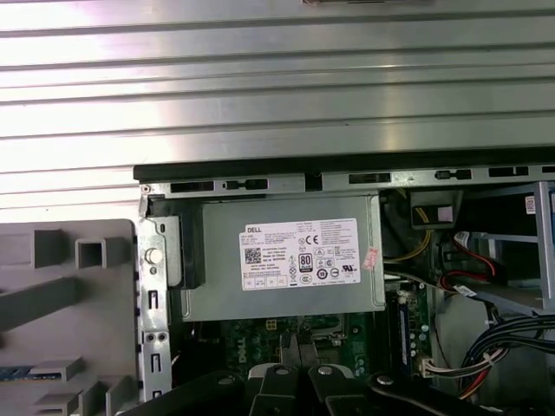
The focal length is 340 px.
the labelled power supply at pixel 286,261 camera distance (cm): 22.4
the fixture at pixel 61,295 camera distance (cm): 34.5
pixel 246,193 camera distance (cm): 21.5
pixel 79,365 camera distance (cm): 36.4
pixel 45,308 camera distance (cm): 32.1
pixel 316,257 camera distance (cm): 22.4
